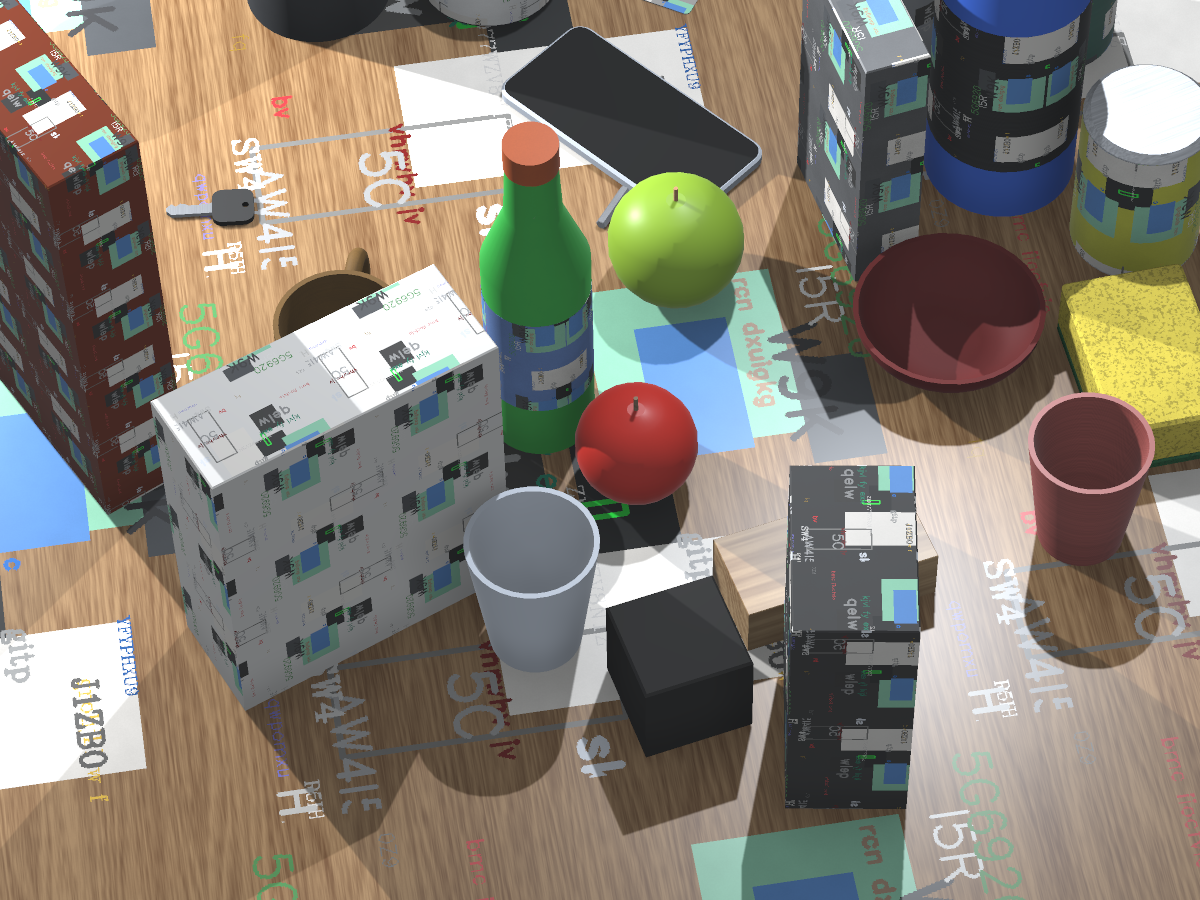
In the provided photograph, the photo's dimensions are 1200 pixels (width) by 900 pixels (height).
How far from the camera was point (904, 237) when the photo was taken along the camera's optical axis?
242.9 centimetres

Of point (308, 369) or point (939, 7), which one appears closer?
point (308, 369)

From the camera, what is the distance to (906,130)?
2352 mm

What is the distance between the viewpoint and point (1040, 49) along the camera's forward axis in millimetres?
2360

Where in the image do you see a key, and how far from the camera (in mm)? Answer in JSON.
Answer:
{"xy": [221, 208], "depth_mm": 2482}

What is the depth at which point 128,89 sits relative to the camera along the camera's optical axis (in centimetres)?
254.3

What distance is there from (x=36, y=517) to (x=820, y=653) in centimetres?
48.8

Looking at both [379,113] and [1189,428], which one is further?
[379,113]

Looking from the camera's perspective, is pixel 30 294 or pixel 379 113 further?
pixel 379 113

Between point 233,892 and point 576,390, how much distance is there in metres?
0.343

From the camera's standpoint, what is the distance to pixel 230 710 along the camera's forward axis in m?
2.280

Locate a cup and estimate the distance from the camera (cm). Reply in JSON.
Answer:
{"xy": [1087, 474], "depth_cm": 233.8}

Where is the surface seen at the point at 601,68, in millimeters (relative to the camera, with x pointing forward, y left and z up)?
(2536, -1, 227)

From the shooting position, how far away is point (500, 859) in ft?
7.293

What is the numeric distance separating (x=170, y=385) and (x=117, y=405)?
3.4cm

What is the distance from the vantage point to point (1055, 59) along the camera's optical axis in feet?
7.785

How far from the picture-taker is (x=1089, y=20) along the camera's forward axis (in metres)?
2.383

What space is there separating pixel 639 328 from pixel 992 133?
0.750 ft

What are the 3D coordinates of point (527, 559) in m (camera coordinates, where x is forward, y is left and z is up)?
(2.295, 0.039, -0.059)
